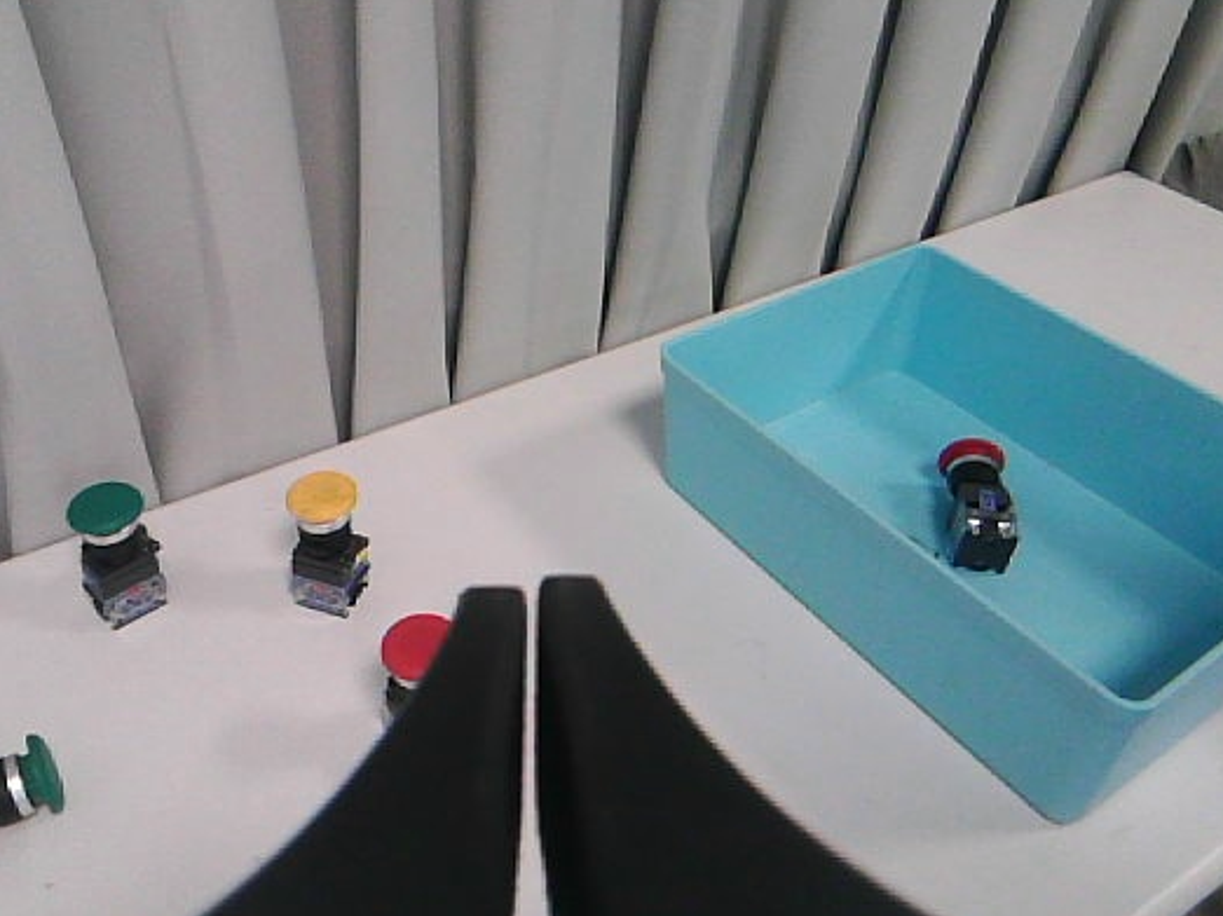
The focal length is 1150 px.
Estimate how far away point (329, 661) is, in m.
0.62
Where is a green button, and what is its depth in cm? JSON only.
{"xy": [104, 509], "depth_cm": 60.1}
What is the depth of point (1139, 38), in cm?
103.9
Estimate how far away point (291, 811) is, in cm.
54.7
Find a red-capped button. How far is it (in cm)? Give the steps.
Pixel: (411, 645)
Edge pixels: (394, 675), (425, 614)
Apparent size = sqrt((425 - 394)**2 + (675 - 614)**2) = 68 px
Physical size ~ 3.3 cm
Distance from the camera = focal length * physical size / apparent size = 1150 * 3.3 / 68 = 55.8 cm
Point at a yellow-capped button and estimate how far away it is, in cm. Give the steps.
Pixel: (322, 497)
Edge pixels: (287, 498), (357, 498)
Apparent size = 357 - 287 = 70 px
Physical size ~ 3.7 cm
Distance from the camera = focal length * physical size / apparent size = 1150 * 3.7 / 70 = 60.8 cm
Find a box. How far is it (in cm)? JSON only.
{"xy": [1151, 593], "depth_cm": 66.6}
